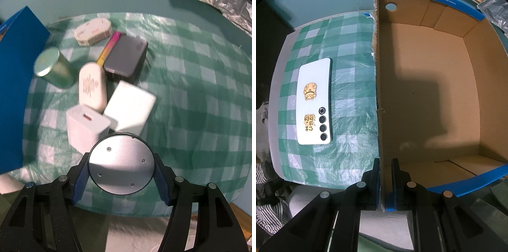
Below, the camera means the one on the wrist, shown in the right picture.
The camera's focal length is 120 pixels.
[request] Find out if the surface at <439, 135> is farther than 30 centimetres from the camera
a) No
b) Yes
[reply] a)
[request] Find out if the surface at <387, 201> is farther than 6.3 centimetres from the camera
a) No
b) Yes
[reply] b)
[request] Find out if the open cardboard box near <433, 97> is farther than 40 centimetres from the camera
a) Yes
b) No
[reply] b)
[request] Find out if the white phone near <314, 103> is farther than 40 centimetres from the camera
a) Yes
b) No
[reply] b)
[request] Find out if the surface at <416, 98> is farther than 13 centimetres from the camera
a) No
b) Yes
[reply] b)
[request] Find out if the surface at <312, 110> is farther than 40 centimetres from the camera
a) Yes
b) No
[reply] b)
